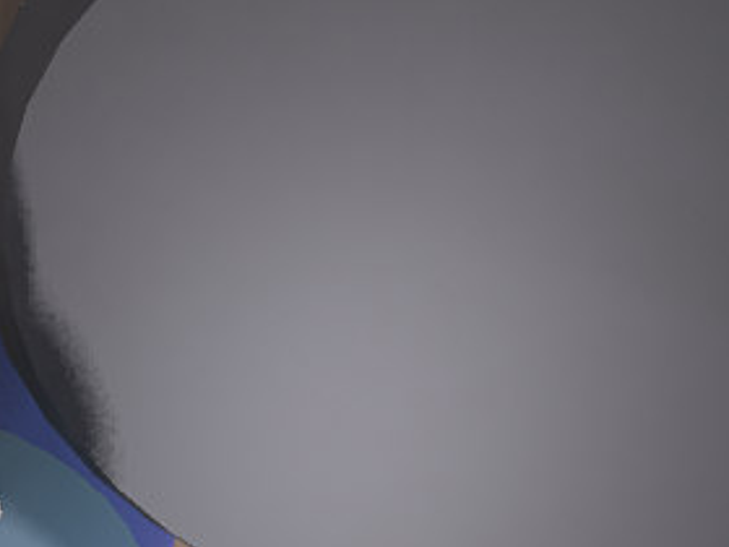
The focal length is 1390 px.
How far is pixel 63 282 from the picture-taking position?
0.388ft

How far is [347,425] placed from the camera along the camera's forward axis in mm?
124

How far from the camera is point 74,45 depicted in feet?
0.35

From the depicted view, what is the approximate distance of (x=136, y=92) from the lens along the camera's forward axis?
10.8 centimetres

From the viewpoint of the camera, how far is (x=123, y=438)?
0.13 metres

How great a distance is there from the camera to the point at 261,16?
0.338ft

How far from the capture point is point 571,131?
4.16 inches

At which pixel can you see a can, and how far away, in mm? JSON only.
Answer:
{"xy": [475, 181], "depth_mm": 109}

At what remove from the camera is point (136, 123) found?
0.358 feet
